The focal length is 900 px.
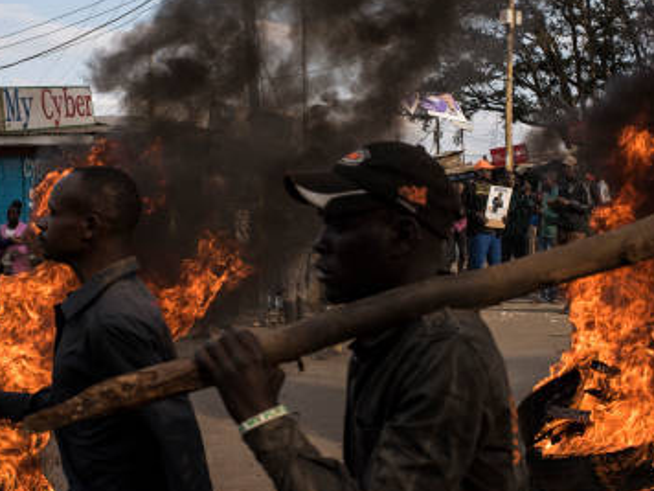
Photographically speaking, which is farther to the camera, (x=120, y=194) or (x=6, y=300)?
(x=6, y=300)

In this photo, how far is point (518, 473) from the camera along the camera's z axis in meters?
1.84

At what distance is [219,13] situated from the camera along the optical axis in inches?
341

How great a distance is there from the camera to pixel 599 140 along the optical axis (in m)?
7.38

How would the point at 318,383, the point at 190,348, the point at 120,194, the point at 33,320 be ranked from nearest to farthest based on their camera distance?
the point at 120,194 < the point at 33,320 < the point at 318,383 < the point at 190,348

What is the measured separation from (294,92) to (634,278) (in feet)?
14.1

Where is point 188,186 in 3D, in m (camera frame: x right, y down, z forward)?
(-1.25, -0.53, 8.21)

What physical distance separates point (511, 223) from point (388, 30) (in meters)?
8.19

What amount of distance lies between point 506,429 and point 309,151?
7600mm

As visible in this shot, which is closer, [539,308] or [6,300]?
[6,300]

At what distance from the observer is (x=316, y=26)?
8675mm

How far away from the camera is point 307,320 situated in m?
1.67

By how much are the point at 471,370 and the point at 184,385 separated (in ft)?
1.64

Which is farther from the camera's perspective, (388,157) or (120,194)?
(120,194)

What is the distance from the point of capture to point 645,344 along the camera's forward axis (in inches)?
221

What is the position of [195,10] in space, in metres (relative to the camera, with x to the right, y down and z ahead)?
(-1.27, -2.28, 8.70)

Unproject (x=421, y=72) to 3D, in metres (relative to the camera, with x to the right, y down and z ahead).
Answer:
(0.97, -1.78, 9.19)

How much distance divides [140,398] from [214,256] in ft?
22.0

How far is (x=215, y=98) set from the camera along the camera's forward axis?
878cm

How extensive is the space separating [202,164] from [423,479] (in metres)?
7.16

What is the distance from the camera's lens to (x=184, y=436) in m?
2.42

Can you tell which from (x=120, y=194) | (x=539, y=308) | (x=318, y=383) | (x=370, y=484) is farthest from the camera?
(x=539, y=308)

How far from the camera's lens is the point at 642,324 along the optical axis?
5691 millimetres
